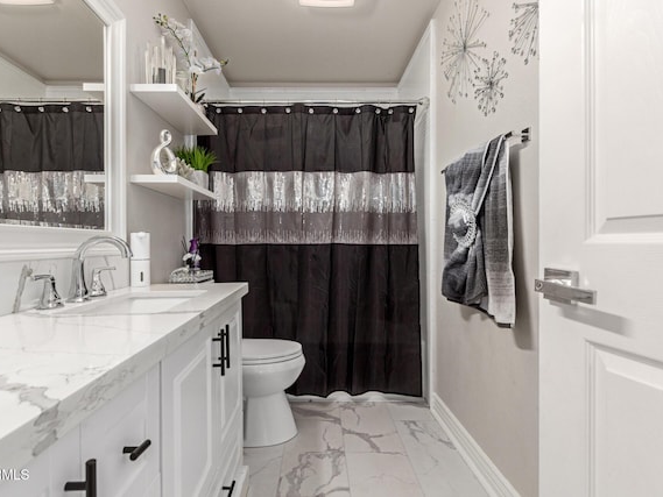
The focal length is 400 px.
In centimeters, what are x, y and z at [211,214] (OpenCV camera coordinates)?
(-77, -22, 252)

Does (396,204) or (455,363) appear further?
(396,204)

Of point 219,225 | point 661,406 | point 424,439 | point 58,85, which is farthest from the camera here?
point 219,225

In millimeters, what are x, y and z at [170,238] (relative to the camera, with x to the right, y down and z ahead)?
(-873, -57, 2128)

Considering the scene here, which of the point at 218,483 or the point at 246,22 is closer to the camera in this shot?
the point at 218,483

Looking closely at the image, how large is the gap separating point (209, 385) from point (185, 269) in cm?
92

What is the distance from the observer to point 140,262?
1.59m

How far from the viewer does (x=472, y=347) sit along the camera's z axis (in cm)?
192

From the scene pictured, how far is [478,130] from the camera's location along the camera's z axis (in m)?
1.81

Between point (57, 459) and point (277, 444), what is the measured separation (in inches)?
69.7

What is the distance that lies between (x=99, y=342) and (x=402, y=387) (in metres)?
2.24

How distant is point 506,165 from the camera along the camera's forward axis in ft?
4.80

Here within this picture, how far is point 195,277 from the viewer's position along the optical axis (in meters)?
1.88

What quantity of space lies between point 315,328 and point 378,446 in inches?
31.9

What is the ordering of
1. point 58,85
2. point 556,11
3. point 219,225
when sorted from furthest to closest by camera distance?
1. point 219,225
2. point 58,85
3. point 556,11

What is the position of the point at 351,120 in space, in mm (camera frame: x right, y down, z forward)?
(128, -843, 2619)

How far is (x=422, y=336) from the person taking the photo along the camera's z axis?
2.71 meters

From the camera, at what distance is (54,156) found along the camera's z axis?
1178 mm

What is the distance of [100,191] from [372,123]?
173 cm

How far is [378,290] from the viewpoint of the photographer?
2597 millimetres

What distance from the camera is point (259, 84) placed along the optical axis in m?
3.25

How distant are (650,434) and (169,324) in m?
0.87

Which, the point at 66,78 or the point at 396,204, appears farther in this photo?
the point at 396,204
